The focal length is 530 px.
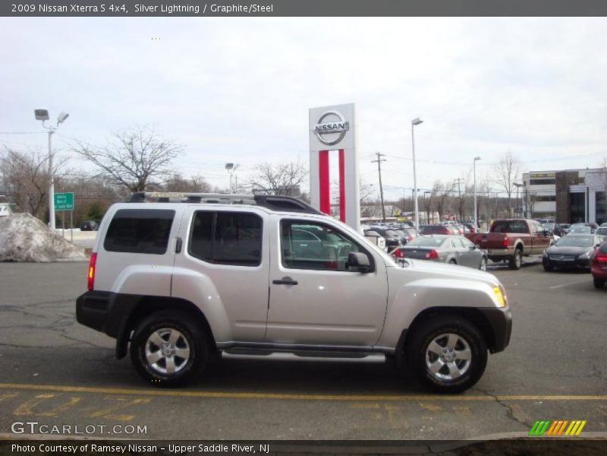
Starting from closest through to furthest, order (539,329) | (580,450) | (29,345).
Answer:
(580,450) → (29,345) → (539,329)

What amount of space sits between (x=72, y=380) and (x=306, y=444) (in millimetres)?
3137

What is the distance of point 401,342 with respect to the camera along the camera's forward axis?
18.2 feet

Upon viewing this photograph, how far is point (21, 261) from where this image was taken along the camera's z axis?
22.5 m

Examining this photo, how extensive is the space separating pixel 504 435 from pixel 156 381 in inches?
136

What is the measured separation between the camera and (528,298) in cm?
1271

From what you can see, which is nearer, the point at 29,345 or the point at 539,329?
the point at 29,345

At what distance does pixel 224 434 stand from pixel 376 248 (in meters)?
2.53

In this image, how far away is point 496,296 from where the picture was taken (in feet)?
18.7

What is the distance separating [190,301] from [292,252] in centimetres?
120

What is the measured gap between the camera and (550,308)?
1122 cm

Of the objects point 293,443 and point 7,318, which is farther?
point 7,318

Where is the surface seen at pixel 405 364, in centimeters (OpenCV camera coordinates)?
(125, 167, 644)

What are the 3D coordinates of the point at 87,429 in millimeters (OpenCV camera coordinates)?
(-1858, 1734, 4527)

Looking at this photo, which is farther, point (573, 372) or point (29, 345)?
point (29, 345)

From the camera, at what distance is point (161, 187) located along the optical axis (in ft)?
88.0

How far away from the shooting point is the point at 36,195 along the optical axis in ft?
110

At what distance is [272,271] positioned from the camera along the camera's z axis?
559cm

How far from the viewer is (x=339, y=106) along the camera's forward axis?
731 inches

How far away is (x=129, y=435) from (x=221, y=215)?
2436 mm

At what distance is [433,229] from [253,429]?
30860 millimetres

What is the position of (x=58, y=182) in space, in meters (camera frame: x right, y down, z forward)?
(-16.50, -3.03, 35.34)

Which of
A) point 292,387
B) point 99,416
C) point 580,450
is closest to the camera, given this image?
point 580,450
